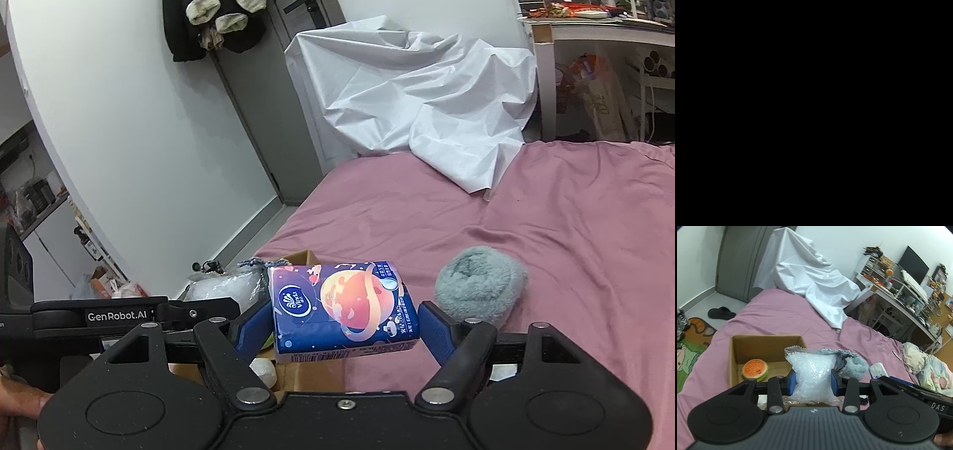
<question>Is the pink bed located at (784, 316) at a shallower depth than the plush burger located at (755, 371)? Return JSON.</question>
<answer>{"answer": false}</answer>
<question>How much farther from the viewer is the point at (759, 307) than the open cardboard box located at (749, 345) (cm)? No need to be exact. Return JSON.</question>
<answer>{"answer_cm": 21}</answer>
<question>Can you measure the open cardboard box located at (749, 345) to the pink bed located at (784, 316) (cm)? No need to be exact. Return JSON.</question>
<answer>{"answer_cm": 25}</answer>
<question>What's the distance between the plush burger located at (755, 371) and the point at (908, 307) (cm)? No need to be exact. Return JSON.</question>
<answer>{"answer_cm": 115}</answer>
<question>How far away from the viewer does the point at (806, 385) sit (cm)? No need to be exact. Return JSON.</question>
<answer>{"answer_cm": 13}</answer>
